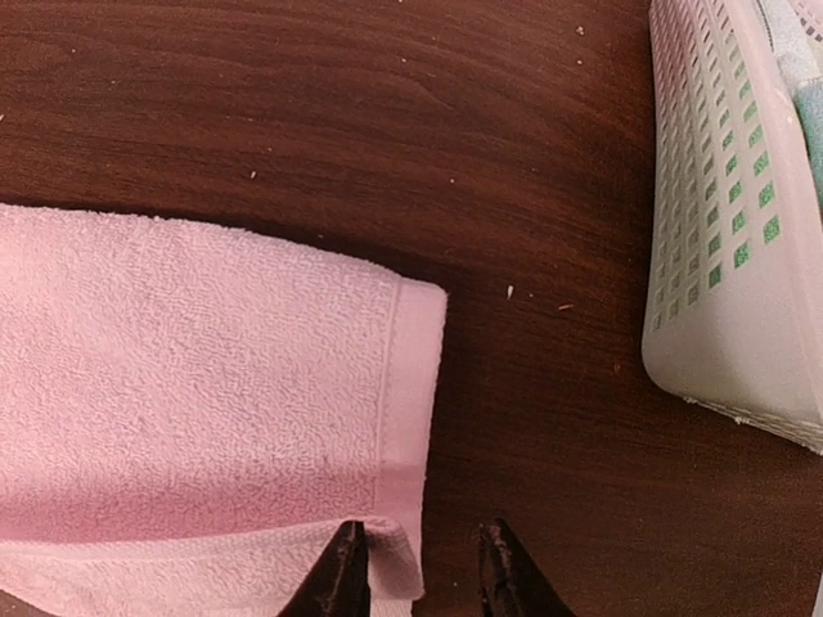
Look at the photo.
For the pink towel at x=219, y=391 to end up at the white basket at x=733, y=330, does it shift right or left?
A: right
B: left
A
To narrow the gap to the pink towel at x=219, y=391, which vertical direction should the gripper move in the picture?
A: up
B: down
A
